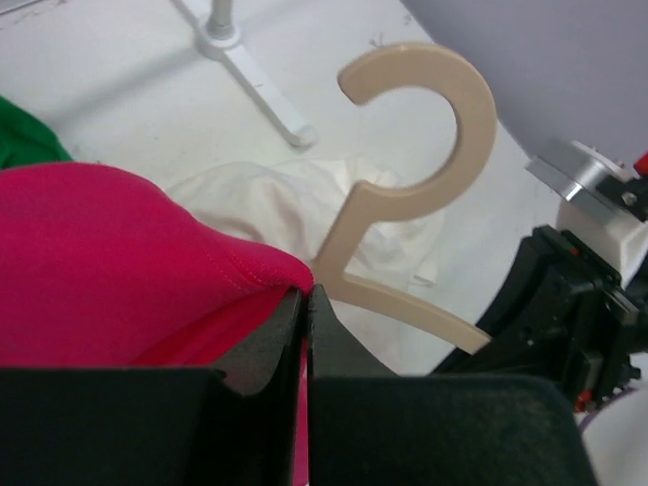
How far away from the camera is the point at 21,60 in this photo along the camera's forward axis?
485mm

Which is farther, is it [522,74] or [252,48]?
[522,74]

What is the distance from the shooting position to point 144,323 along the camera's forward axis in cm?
17.9

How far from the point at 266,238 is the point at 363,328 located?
0.171 meters

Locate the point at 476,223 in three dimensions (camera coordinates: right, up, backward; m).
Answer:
(0.226, 0.028, -0.627)

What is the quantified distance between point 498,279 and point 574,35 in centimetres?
35.7

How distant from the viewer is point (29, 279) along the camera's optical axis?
18.7cm

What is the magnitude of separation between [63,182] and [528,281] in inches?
9.89

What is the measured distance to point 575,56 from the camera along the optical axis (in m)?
0.596

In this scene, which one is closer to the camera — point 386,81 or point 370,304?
point 386,81

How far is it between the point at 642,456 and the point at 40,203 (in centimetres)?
78.9

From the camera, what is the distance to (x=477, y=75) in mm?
165

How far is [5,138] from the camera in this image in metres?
0.425

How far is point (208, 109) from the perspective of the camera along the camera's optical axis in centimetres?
54.1

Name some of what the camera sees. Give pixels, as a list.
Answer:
- red t-shirt (102, 248)
- beige hanger (346, 238)

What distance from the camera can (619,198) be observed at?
0.199 meters

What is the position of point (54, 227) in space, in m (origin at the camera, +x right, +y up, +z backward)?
(-0.118, 0.007, -0.185)

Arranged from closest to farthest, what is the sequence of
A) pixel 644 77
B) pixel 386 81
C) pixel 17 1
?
pixel 386 81
pixel 17 1
pixel 644 77
